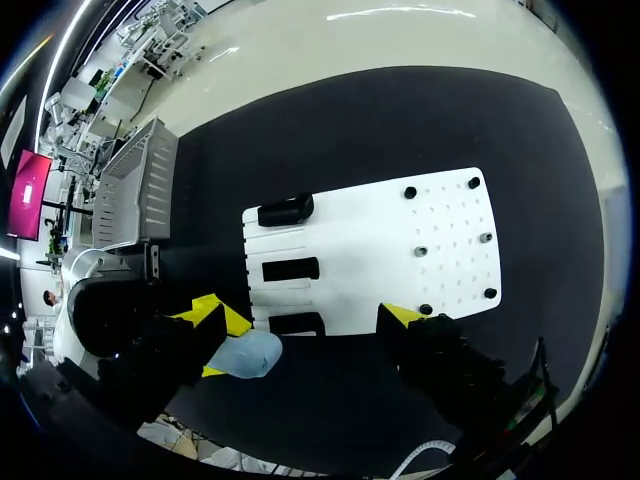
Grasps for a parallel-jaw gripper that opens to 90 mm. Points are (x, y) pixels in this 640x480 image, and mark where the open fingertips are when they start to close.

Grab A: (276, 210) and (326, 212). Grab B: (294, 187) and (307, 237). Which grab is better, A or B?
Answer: B

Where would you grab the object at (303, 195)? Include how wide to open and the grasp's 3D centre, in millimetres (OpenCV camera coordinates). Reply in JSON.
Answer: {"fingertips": [[289, 193], [293, 235]], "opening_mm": 48, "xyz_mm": [-18, -21, 230]}

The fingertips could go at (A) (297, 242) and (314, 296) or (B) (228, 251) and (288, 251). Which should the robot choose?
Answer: A

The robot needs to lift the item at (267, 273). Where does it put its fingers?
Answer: [[295, 249], [298, 288]]

